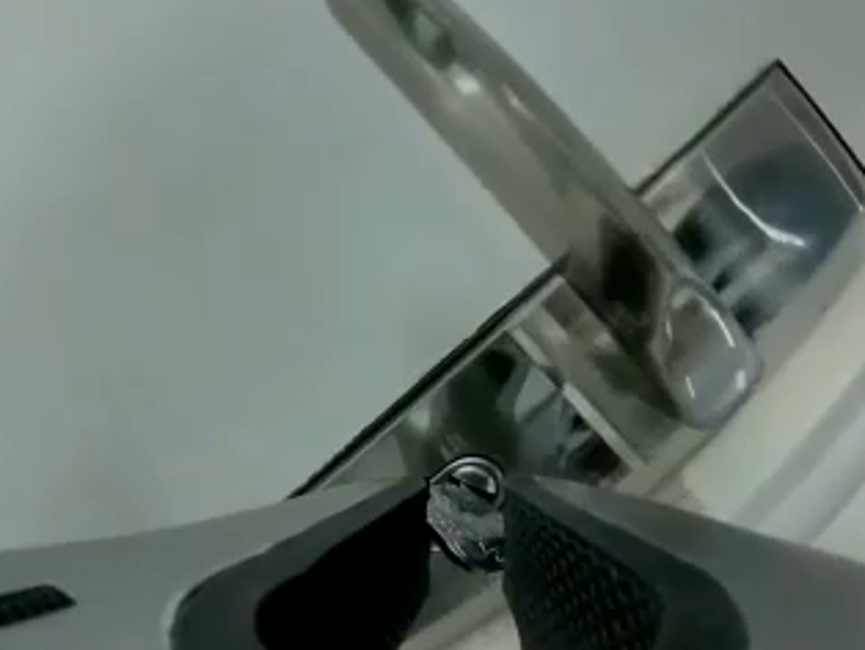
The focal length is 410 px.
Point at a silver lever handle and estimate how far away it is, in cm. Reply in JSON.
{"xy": [692, 353], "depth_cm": 7.3}
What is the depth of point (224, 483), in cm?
13.8
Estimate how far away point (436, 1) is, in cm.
7.6
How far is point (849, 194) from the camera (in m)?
0.131
